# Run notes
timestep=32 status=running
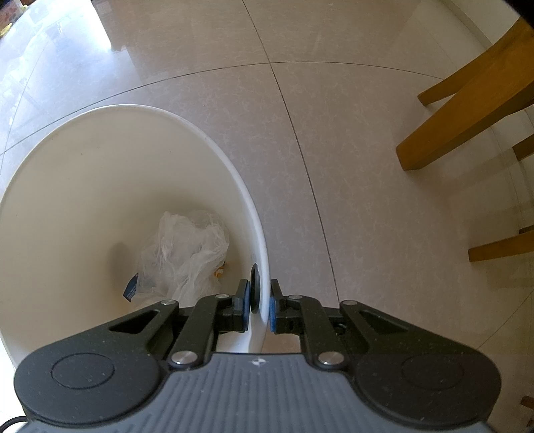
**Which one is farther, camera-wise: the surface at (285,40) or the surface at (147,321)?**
The surface at (285,40).

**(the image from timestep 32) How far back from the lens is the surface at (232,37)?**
45.4 cm.

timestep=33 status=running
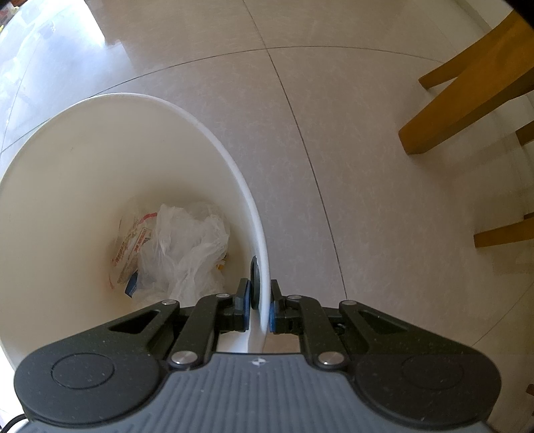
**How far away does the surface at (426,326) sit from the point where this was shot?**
34.5 cm.

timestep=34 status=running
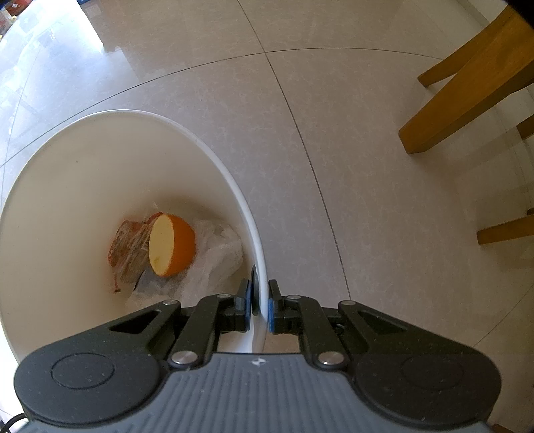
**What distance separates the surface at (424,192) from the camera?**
38.4 cm.

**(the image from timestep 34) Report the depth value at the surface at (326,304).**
34.3 cm.

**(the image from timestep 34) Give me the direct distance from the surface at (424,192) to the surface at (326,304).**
26.8 cm.

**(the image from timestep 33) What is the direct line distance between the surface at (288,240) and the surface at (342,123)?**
22.8 cm.

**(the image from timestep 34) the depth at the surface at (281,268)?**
35.0 cm.

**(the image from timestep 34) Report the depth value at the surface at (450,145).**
40.9 cm.

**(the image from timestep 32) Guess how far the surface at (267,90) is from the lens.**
42.2 cm.

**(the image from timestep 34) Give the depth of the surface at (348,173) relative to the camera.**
38.0 cm.

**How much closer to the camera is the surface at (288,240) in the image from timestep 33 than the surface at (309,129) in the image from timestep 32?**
6.0 cm.

